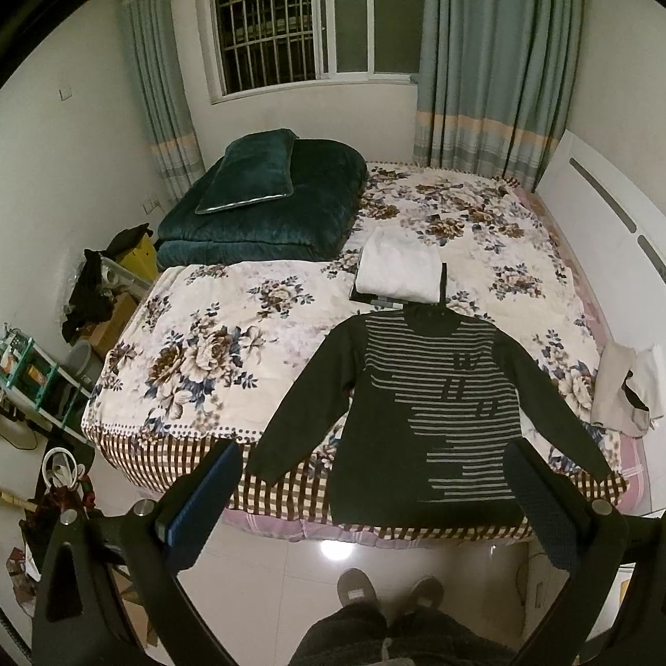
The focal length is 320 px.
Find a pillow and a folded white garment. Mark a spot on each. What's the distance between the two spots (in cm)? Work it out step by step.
Pillow: pixel (254, 169), depth ≈ 89.2 cm
Folded white garment: pixel (398, 272), depth ≈ 73.4 cm
Difference across the image ≈ 60.3 cm
Depth difference = 89.2 - 73.4 = 15.8 cm
Straight-line distance = √(difference across the image² + depth difference²) = √(60.3² + 15.8²) = 62.3 cm
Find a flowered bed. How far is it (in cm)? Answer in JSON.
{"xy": [206, 328], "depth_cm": 72.7}
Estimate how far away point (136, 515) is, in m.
0.06
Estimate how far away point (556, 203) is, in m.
1.09
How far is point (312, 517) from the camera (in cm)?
48.5
